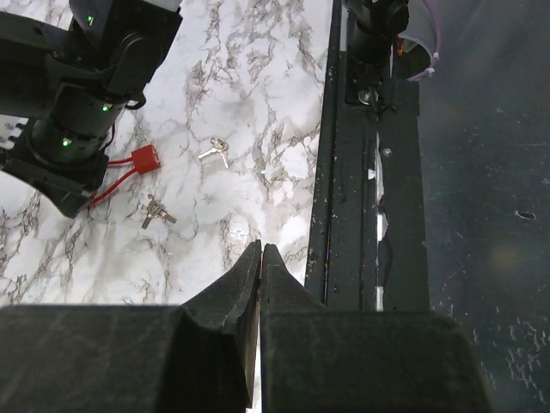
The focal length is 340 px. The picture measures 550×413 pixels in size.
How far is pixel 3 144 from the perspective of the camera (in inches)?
12.44

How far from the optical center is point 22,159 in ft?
1.052

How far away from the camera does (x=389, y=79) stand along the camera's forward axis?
0.526 m

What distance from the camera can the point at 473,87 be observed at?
1.727ft

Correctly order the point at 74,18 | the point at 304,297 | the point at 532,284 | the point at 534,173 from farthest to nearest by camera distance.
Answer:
the point at 534,173
the point at 532,284
the point at 74,18
the point at 304,297

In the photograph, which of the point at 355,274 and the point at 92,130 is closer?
the point at 92,130

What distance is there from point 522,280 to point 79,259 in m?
0.559

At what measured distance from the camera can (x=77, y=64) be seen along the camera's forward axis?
0.858 feet

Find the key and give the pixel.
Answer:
(216, 148)

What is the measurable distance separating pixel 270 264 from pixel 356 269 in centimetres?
32.6

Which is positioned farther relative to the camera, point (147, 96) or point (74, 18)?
point (147, 96)

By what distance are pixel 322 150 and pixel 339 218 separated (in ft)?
0.357

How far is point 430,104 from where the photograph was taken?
0.514 metres

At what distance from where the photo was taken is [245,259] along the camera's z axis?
12.2cm

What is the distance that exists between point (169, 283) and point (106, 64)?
25.6 cm

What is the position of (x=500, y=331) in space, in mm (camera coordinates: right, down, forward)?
(261, 141, 389)

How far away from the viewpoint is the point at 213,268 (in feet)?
1.385

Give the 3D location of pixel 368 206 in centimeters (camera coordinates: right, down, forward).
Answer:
(12.2, -0.5, 45.2)
